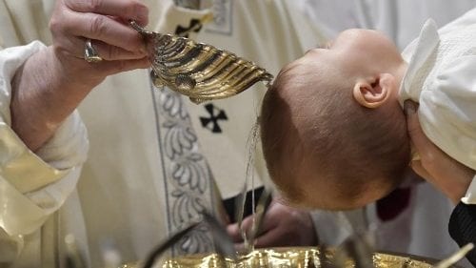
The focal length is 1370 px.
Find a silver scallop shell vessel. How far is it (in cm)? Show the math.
Position in the image: (199, 67)
Edges: (132, 27), (267, 84)
Apparent span = sqrt((267 - 132)**2 + (84 - 27)**2) = 147 px
Physical span ~ 12.0 cm
Distance from the camera = focal length * physical span / apparent span = 1370 * 12.0 / 147 = 111.8 cm
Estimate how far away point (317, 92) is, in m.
1.193
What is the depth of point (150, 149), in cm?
154.9
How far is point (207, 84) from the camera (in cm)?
113.1
